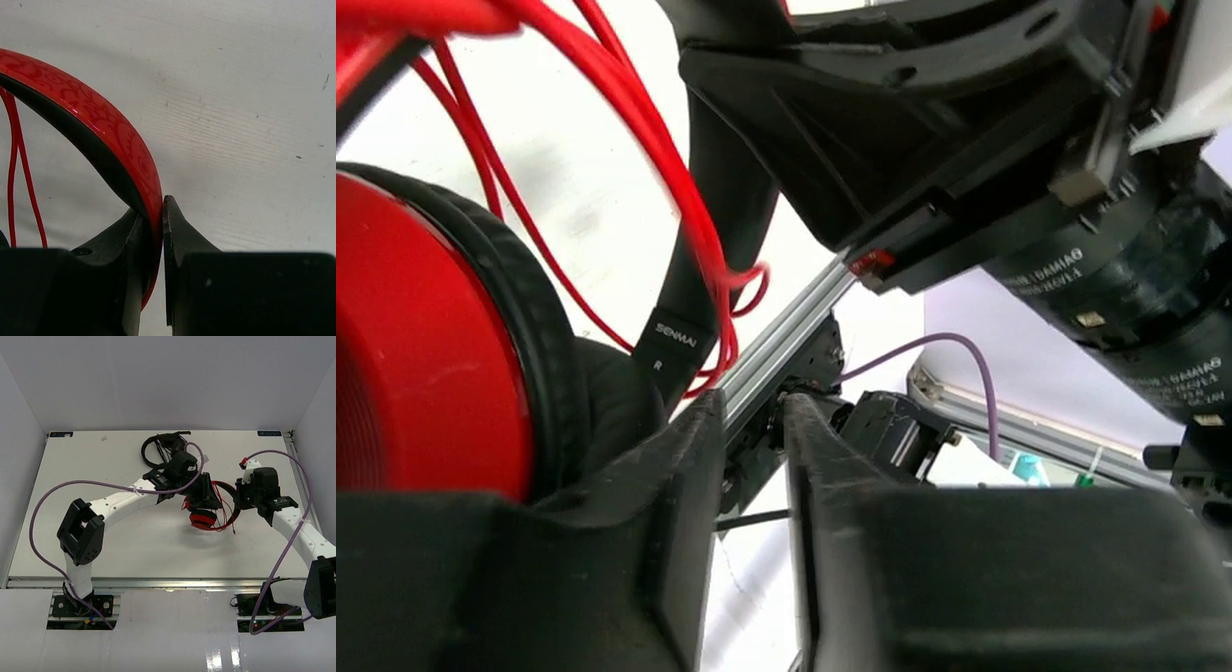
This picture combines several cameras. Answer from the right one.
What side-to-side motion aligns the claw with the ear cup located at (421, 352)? Left by 1.7 inches.
